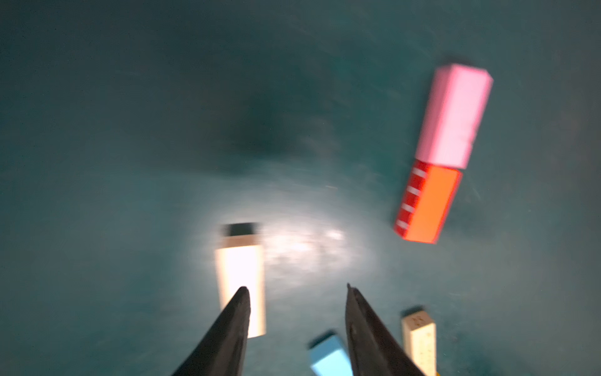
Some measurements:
gripper pushed 40 millimetres where it points... still short of the pink block at x=462, y=84? Format: JSON
=> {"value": true}
how should the end effector move to reach the plain tan block at x=418, y=324, relative to itself
(Unit: mm) Format: JSON Use signs: + is right and down and forward.
=> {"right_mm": 111, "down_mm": 108, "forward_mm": 55}
To center the pink block at x=462, y=84 on the gripper's axis, what sideways and vertical motion is required in mm? Format: JSON Use signs: + is right and down.
=> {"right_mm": 105, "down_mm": -81}
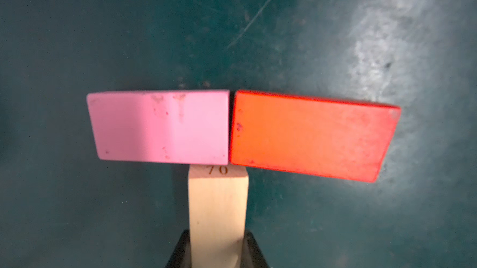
how should the end effector move to reach the pink block at x=153, y=126, relative to itself
(Unit: mm) Format: JSON Count right and down and forward as positive.
=> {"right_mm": -26, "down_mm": -59, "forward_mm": 5}
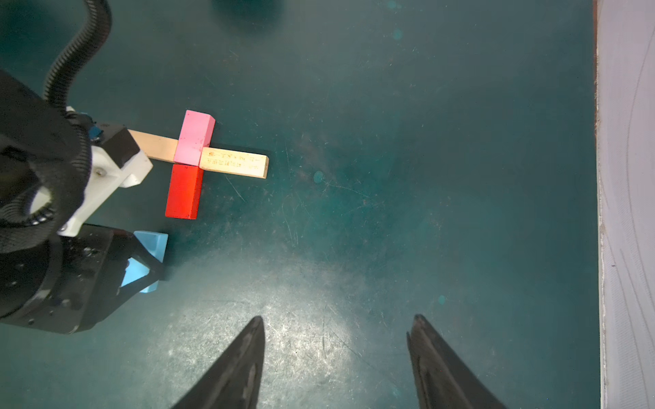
how should the end effector move to reach the pink block at x=199, y=124, relative to itself
(Unit: mm) Format: JSON Positive means right and down and forward.
=> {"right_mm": -164, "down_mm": -42, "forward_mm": 228}
